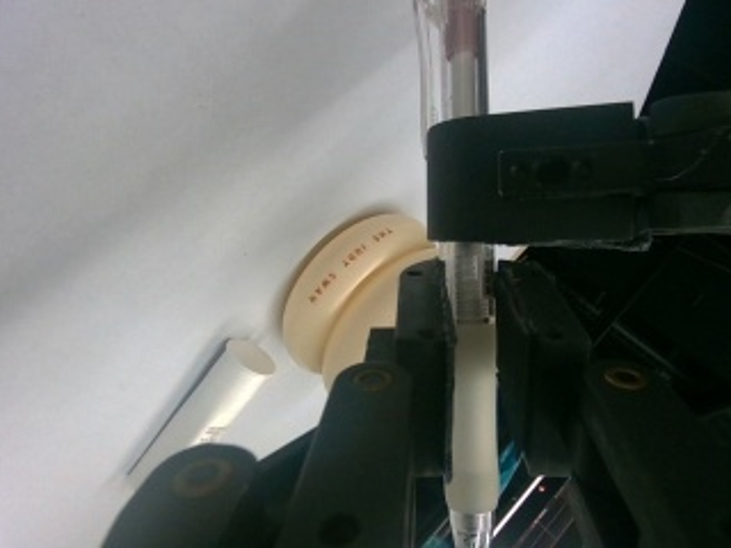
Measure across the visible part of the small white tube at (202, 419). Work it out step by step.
Actual size ~ 2.4 cm
Opposite edges: (181, 404), (221, 434)
Size in the image = sqrt((221 - 181)**2 + (434 - 404)**2) = 50 px
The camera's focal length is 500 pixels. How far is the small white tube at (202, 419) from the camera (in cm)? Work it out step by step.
Distance from the camera = focal length * actual size / size in the image = 500 * 2.4 / 50 = 24.0 cm
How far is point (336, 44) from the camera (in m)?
0.177
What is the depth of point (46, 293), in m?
0.153
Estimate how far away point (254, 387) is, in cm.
23.5
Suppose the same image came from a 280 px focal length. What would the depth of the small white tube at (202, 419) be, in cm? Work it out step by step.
Distance from the camera = focal length * actual size / size in the image = 280 * 2.4 / 50 = 13.4 cm
